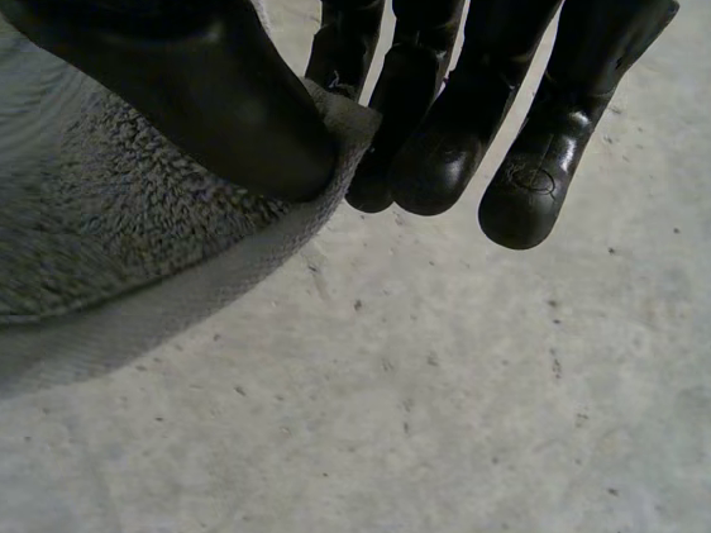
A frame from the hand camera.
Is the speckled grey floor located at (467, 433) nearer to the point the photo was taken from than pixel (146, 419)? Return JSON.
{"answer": false}

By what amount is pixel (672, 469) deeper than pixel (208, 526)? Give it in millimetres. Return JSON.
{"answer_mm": 181}

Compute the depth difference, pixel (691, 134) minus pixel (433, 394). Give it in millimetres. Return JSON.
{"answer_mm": 166}

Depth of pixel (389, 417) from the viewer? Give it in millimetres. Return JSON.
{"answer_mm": 550}

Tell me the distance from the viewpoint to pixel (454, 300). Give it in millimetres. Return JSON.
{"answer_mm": 591}

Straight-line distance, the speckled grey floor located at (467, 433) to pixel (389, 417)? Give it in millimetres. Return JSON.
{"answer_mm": 100}

